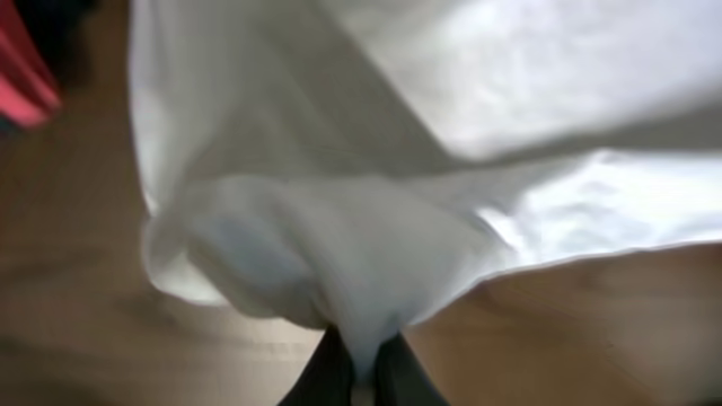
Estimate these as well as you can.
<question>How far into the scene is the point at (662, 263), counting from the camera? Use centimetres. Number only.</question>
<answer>29.7</answer>
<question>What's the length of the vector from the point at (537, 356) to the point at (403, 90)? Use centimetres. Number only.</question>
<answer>22.9</answer>
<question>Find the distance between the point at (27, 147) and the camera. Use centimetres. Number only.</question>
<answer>17.7</answer>
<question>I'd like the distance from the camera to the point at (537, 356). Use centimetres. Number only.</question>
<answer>28.5</answer>
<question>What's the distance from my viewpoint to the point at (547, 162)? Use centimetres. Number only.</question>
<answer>25.6</answer>
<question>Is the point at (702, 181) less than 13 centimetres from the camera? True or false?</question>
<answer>False.</answer>
